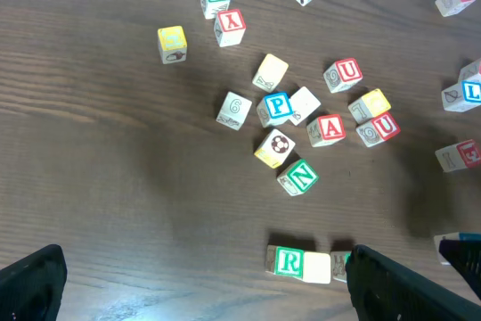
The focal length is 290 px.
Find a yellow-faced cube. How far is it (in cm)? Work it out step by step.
Position in the image: (318, 267)
Endpoints: (316, 282), (318, 252)
Span in pixels = √((318 − 316)² + (282 − 252)²) = 30 px
Real span ≈ 3.1 cm
Depth = focal length × real span / span in pixels = 290 × 3.1 / 30 = 30.0 cm
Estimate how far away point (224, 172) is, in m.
0.34
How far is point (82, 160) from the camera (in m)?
0.33
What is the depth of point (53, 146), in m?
0.33
